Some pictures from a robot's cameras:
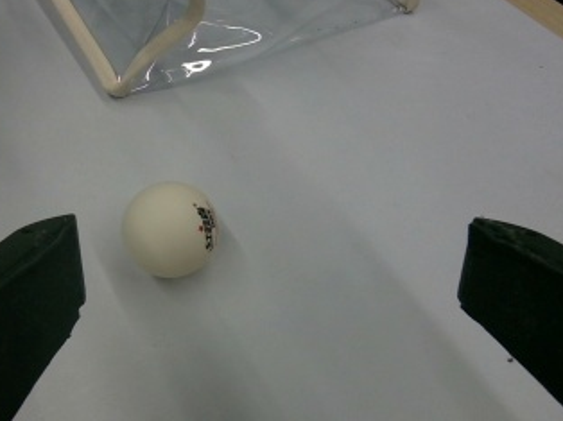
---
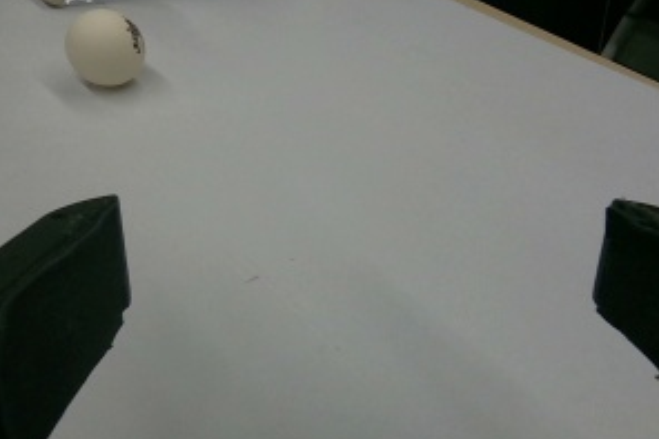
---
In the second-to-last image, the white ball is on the left.
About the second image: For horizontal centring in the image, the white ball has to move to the right.
